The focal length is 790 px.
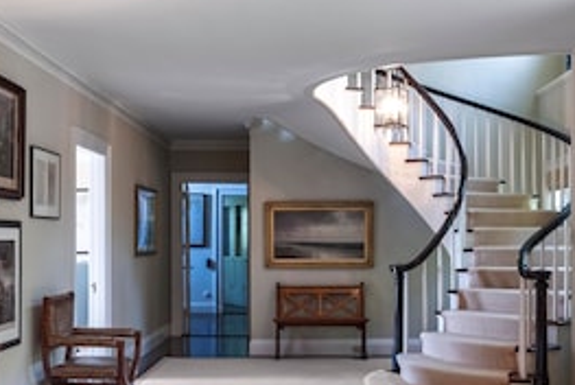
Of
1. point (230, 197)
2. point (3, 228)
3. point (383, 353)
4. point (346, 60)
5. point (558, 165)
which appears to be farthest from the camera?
point (230, 197)

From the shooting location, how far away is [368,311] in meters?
9.00

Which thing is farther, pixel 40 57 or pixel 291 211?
pixel 291 211

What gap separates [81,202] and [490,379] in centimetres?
387

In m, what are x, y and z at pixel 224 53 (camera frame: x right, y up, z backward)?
(-0.43, 0.94, -5.37)

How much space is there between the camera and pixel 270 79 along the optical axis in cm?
625

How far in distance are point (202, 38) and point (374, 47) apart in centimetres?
112

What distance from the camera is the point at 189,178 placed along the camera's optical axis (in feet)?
33.6

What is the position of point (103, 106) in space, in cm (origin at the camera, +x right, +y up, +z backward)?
(-164, 77, -708)

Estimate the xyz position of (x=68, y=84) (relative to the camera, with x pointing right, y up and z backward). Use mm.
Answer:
(-1668, 827, -6064)

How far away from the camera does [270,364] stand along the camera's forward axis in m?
8.17

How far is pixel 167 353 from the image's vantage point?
8843 millimetres

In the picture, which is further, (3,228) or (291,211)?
(291,211)

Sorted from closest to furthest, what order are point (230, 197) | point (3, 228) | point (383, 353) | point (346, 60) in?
point (3, 228)
point (346, 60)
point (383, 353)
point (230, 197)

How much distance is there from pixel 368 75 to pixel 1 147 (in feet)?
12.2

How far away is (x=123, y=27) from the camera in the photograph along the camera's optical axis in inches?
185

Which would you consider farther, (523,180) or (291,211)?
(291,211)

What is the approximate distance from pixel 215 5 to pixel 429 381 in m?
3.17

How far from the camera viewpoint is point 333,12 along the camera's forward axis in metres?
4.34

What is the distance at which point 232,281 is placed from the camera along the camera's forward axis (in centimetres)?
1389

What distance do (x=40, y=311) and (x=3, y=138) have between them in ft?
4.26

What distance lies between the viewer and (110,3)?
4200mm

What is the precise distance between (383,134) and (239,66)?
1976 mm
